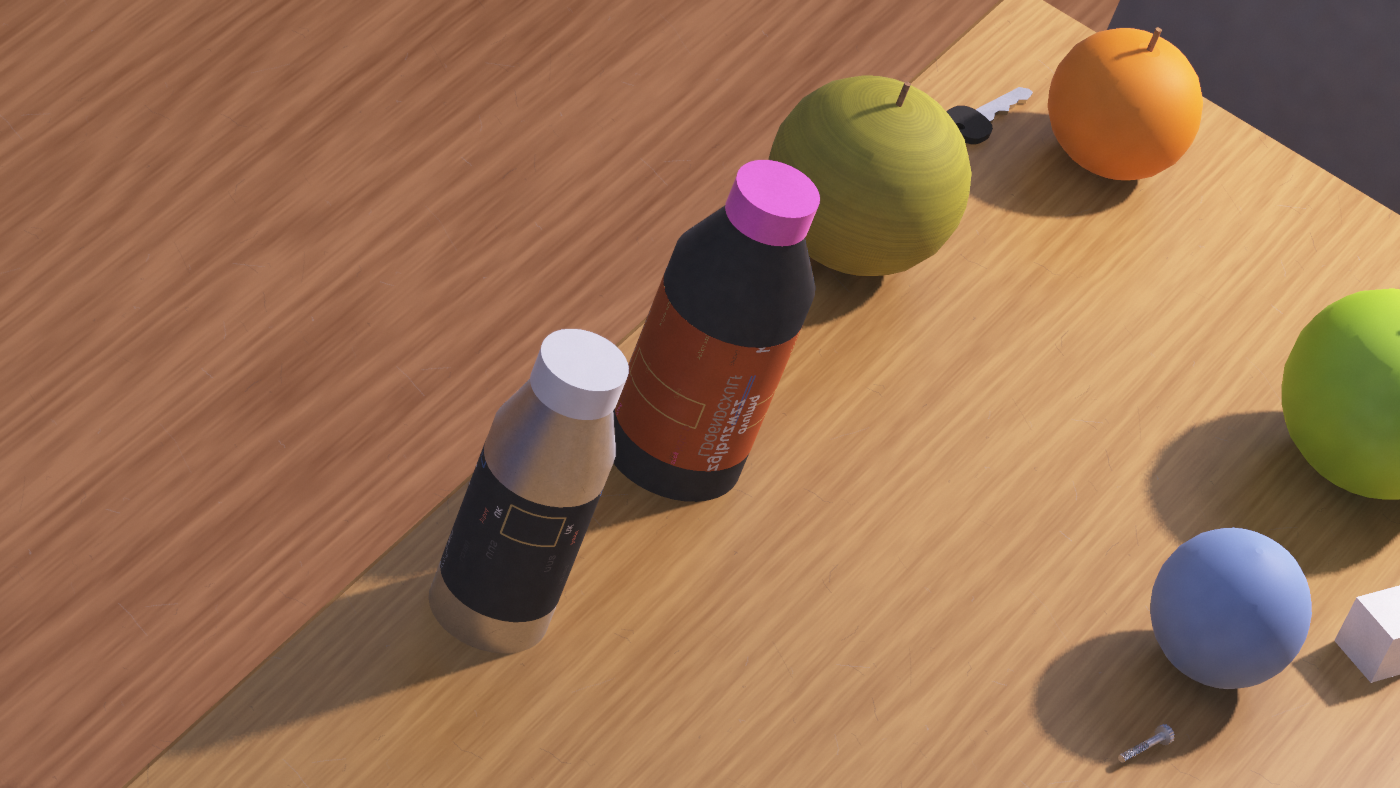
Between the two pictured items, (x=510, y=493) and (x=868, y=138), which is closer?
(x=510, y=493)

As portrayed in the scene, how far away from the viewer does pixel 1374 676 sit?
2087 mm

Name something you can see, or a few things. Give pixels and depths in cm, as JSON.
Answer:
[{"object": "key", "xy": [984, 115], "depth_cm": 227.4}, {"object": "bolt", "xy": [1160, 737], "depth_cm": 202.4}]

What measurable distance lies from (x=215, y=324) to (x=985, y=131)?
102.4 cm

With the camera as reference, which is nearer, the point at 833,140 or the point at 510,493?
the point at 510,493

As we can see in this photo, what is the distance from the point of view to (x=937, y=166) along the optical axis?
213.7 cm

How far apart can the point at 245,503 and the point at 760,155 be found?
50.6 centimetres

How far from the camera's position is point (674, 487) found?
2.04 metres

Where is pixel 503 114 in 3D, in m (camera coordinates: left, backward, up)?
(0.116, -3.436, 0.165)

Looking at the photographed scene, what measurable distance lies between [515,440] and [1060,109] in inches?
16.24

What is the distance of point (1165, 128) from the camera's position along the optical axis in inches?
88.14

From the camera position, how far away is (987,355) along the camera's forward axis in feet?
7.10

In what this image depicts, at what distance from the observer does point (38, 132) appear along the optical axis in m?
3.29

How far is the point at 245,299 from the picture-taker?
323.8cm

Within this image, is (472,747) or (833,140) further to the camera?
(833,140)

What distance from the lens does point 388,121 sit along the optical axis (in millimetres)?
3397

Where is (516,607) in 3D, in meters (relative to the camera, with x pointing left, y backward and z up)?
(0.061, -1.947, -0.071)

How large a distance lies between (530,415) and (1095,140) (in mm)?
407
